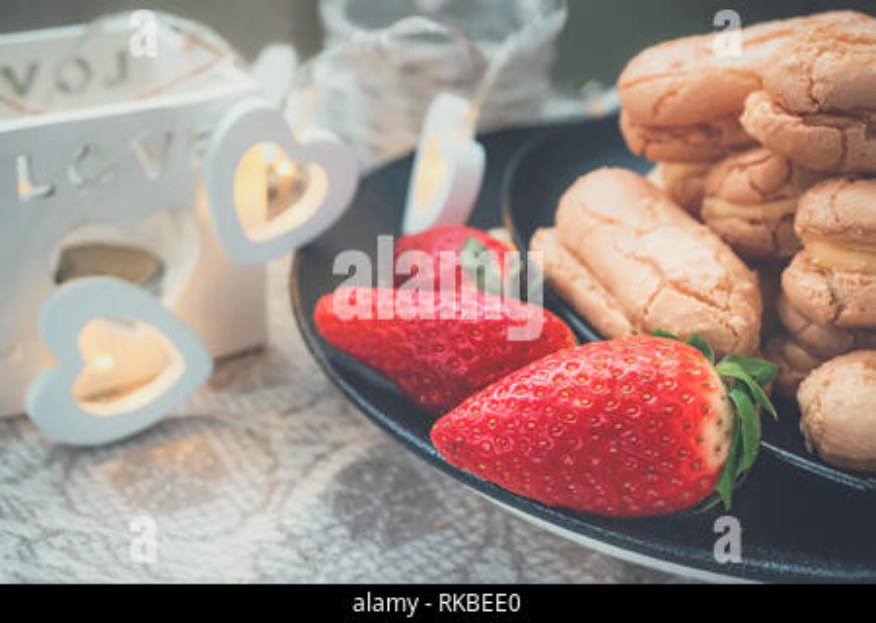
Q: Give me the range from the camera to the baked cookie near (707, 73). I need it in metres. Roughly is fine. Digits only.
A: 0.28
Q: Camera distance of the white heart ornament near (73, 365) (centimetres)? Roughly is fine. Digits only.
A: 29
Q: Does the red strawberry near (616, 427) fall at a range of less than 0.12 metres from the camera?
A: No
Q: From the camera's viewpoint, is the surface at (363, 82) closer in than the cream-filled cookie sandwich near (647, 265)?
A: No
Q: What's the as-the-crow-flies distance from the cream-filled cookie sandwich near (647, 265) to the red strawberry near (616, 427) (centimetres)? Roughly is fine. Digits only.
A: 5
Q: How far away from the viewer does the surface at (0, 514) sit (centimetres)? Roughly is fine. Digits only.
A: 28
